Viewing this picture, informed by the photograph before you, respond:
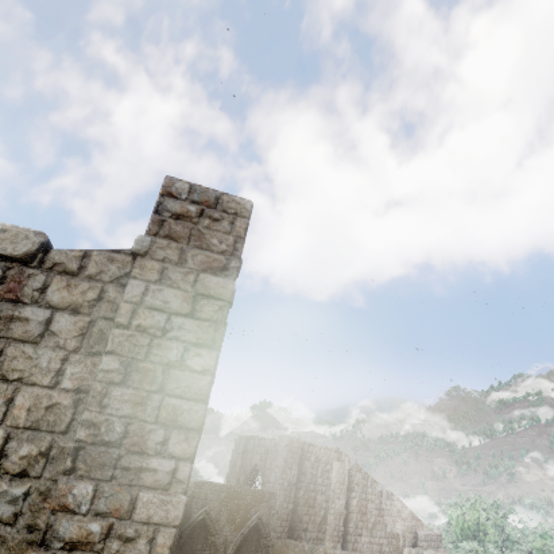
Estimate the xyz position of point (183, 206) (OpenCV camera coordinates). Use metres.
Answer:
(-1.27, -0.97, 6.27)

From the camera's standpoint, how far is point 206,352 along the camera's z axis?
549 centimetres

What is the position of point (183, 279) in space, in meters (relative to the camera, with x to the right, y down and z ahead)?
(-1.19, 0.05, 5.83)

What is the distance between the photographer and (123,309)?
5.53 metres

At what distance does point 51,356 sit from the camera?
5.43 m

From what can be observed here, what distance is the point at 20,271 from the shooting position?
19.0 ft

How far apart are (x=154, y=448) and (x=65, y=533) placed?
3.59ft

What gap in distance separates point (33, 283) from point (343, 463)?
29.6m

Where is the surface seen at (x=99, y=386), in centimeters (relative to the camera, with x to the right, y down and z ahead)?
(-200, 126, 511)

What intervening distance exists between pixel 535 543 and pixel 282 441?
25.5 meters

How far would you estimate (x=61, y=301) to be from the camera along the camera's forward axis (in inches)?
225

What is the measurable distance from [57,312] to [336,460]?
29451mm

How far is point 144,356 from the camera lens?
534cm

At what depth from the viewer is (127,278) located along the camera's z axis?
19.7ft

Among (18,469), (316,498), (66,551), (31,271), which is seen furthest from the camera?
(316,498)

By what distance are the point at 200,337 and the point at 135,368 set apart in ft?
2.70

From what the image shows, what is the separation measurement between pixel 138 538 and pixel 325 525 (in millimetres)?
28610

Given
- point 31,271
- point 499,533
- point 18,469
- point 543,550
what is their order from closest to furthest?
point 18,469
point 31,271
point 543,550
point 499,533

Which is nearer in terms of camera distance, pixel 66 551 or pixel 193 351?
pixel 66 551

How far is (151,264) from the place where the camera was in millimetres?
5834

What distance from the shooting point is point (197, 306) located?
5716 millimetres

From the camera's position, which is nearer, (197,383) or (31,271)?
(197,383)

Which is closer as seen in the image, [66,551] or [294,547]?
[66,551]
